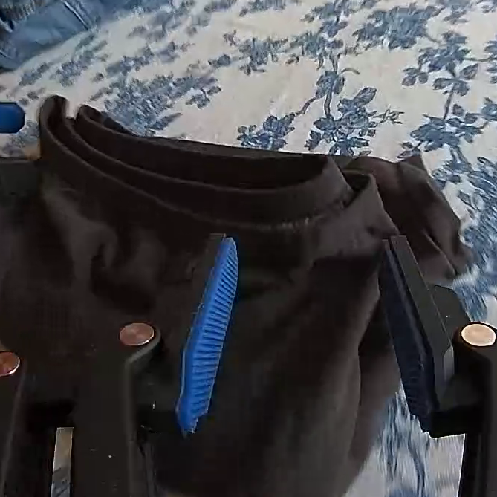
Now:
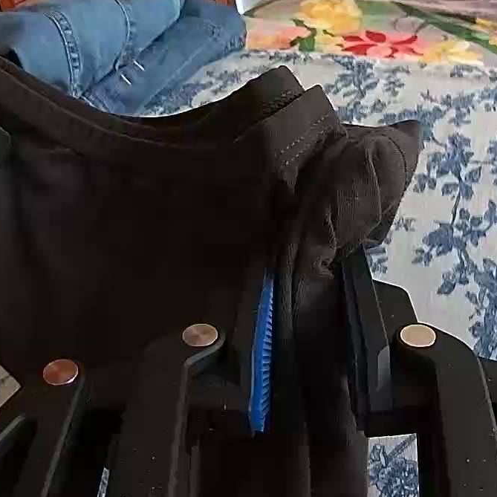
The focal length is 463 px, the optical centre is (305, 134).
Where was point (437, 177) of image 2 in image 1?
[429, 72]
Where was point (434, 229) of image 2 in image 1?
[423, 123]
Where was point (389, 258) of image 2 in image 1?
[373, 151]
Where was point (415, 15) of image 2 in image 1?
out of view
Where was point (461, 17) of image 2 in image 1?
out of view
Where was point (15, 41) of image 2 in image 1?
out of view
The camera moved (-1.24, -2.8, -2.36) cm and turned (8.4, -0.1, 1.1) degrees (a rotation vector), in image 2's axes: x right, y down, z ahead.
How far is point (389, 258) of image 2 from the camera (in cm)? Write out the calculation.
Match in image 1: (373, 151)
Lens distortion: too large to triangulate
Depth by eye ~ 25.2 cm
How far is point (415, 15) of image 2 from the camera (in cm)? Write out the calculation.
Match in image 1: out of view, so can't triangulate
Depth by eye ~ 124.4 cm
